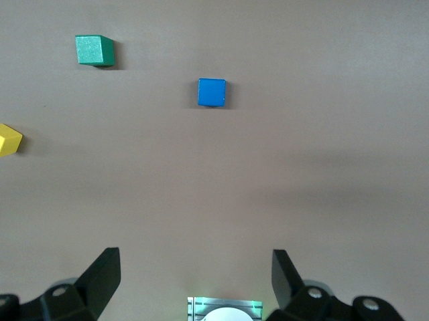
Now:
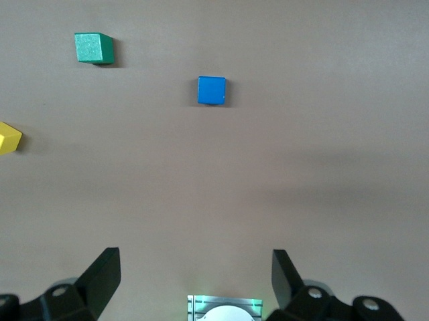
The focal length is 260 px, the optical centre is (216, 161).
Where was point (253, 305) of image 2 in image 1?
[253, 307]
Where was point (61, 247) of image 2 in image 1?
[61, 248]
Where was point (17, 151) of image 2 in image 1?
[17, 153]
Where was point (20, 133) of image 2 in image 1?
[21, 135]
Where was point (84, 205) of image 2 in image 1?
[85, 207]
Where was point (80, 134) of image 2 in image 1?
[81, 135]
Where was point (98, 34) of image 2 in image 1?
[98, 36]
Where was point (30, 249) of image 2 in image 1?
[30, 250]
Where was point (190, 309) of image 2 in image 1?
[190, 311]
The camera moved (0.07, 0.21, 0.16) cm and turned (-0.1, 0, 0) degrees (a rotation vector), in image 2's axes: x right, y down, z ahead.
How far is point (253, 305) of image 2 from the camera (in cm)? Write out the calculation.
Match in image 1: (253, 307)
Lens distortion: small
Without the rotation = (253, 307) rotated by (0.1, 0, 0) degrees = (253, 306)
Disparity in y = 306 - 305 = 1 px, too small to triangulate
Estimated depth ≈ 67.2 cm
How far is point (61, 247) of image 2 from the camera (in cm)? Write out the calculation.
Match in image 1: (61, 248)
Lens distortion: small
Without the rotation = (61, 248) rotated by (0.1, 0, 0) degrees = (61, 247)
Disparity in x = 61 - 61 = 0 px, too small to triangulate
Estimated depth ≈ 64.5 cm
